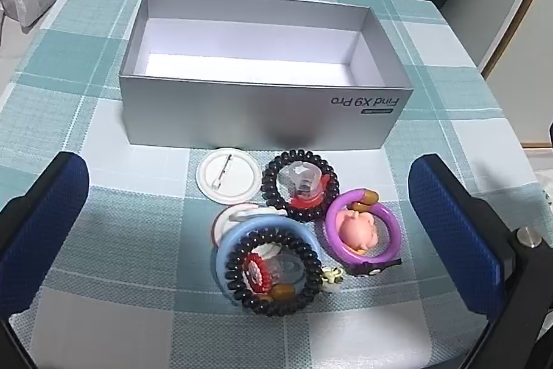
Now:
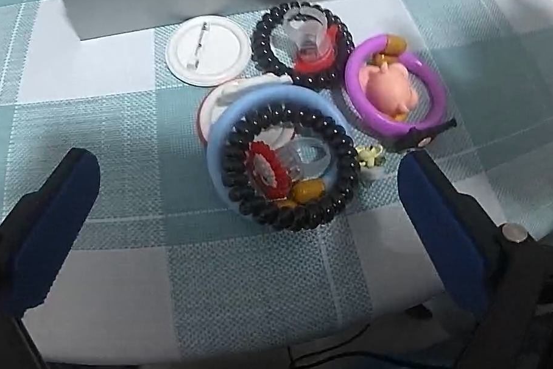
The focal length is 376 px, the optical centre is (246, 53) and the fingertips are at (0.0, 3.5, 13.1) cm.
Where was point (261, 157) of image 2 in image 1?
[254, 263]
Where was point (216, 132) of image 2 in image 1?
[226, 241]
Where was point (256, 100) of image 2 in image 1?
[258, 224]
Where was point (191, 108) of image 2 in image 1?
[209, 218]
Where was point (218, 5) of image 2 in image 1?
[243, 141]
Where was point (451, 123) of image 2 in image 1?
[397, 261]
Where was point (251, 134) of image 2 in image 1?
[250, 247]
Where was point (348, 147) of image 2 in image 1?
[317, 268]
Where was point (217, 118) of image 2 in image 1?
[227, 230]
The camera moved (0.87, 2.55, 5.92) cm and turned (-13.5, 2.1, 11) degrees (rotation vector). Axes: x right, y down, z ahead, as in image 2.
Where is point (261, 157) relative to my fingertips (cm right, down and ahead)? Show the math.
Same point in image 1: (254, 263)
Lens distortion: too large to triangulate
Depth: about 13.4 cm
Right of the camera = (x - centre x) * depth / focal length = (261 - 246) * 13.4 / 376 = 0.5 cm
Down from the camera = (y - centre y) * depth / focal length = (157 - 53) * 13.4 / 376 = 3.7 cm
Offset = (right, down, depth) - fingertips = (0.5, 3.7, 13.4) - (0.0, 3.5, 13.1) = (0.5, 0.2, 0.3) cm
Between the fingers? yes
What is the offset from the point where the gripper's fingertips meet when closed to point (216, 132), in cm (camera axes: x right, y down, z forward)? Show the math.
Same point in image 1: (226, 241)
Lens distortion: too large to triangulate
Depth: about 14.0 cm
Right of the camera = (x - centre x) * depth / focal length = (216 - 246) * 14.0 / 376 = -1.1 cm
Down from the camera = (y - centre y) * depth / focal length = (132 - 53) * 14.0 / 376 = 2.9 cm
Offset = (right, down, depth) - fingertips = (-1.1, 2.9, 14.0) - (0.0, 3.5, 13.1) = (-1.1, -0.6, 0.9) cm
Between the fingers? maybe
